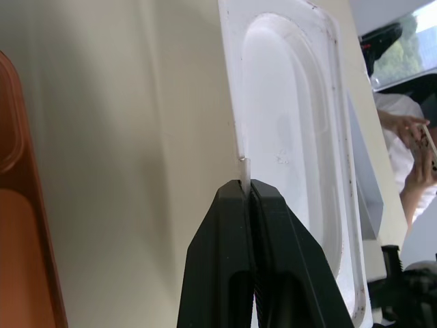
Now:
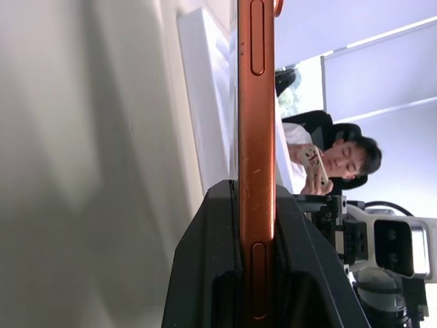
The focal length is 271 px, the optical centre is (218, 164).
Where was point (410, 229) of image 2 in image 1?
out of view
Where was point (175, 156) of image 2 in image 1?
hidden
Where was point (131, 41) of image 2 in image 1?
[157, 101]
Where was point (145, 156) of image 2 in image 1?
[172, 222]
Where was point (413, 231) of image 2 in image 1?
out of view
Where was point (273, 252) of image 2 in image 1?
on the gripper
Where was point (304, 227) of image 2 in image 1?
on the gripper
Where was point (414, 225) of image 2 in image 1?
out of view
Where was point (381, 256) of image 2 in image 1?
out of view
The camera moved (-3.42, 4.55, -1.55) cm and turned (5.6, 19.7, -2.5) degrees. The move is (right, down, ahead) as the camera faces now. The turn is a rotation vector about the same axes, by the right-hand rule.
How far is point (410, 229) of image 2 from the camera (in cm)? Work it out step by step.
Match in image 1: out of view, so can't triangulate
Depth ≈ 19.5 cm
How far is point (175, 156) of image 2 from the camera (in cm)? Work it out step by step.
Match in image 1: hidden, so can't triangulate
Depth ≈ 16.9 cm
